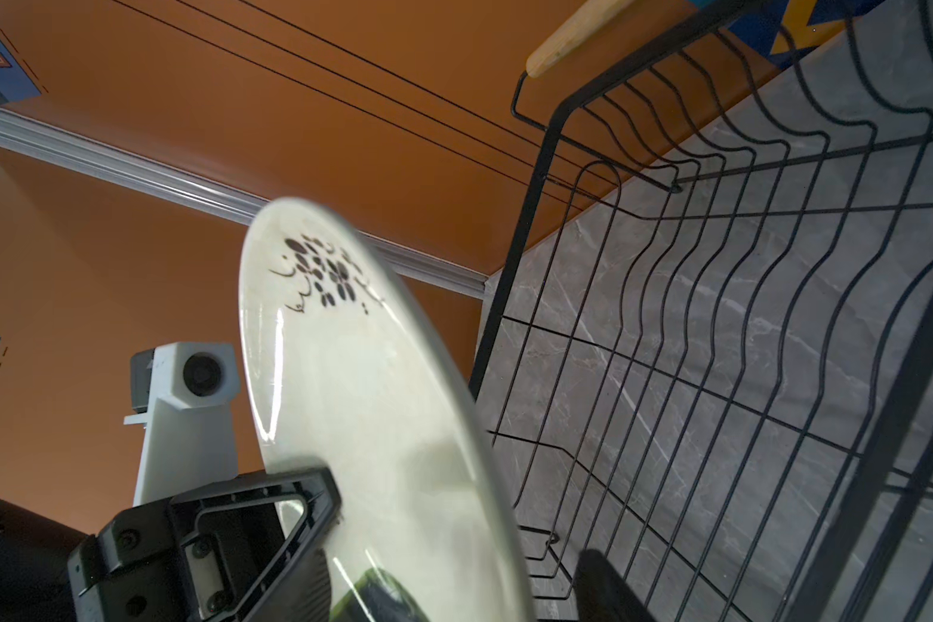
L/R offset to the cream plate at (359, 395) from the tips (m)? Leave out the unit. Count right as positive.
-0.025
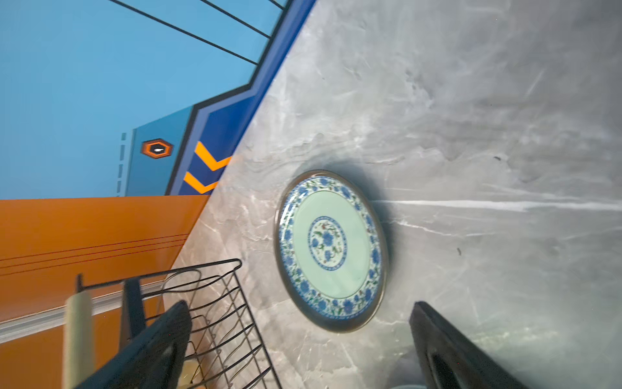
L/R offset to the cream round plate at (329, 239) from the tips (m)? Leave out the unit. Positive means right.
0.030
